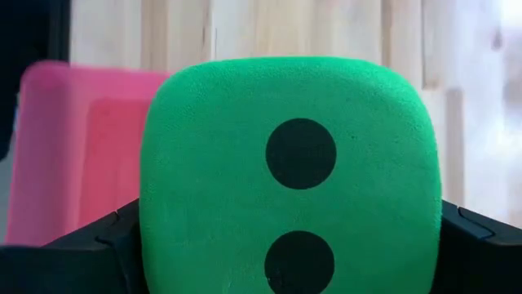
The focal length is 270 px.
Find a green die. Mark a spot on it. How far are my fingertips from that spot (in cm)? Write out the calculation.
Where the fingertips would meet: pixel (285, 191), depth ~ 10.9 cm
Green die: pixel (285, 172), depth ~ 6.2 cm
Forward = object depth - fingertip depth = 6.2 - 10.9 = -4.7 cm
Right of the fingertips ~ -0.4 cm
Down from the fingertips ~ -1.2 cm
Total distance = sqrt(forward**2 + right**2 + down**2) = sqrt((-4.7)**2 + (-0.4)**2 + (-1.2)**2) = 4.9 cm
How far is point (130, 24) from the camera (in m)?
0.27
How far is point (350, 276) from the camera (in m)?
0.06
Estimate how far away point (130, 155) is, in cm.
26.4
